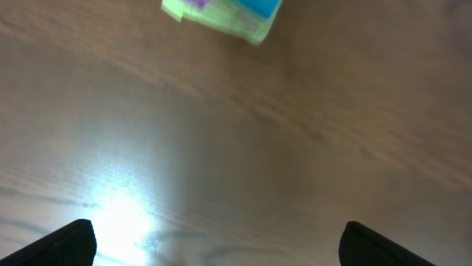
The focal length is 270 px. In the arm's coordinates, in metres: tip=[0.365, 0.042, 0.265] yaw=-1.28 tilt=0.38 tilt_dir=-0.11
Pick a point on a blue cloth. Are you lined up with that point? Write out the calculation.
Blue cloth: pixel (265, 5)
Going straight down, the gripper lands at: (182, 142)
Error right in the image ≈ 0.079 m
Error up in the image ≈ 0.148 m
Image right, in the arm's axes = (cos(yaw), sin(yaw)) = (cos(-1.28), sin(-1.28)) = (0.287, -0.958)
Image up, in the arm's axes = (-sin(yaw), cos(yaw)) = (0.958, 0.287)
Move = error right × image right + error up × image up = 0.079 × (0.287, -0.958) + 0.148 × (0.958, 0.287) = (0.164, -0.033) m
New position = tip + move = (0.365, 0.042) + (0.164, -0.033) = (0.529, 0.009) m
Distance to move = √(0.164² + (-0.033)²) = 0.167 m
Lined up (within 0.02 m)? 0.167 ≥ 0.02, so no
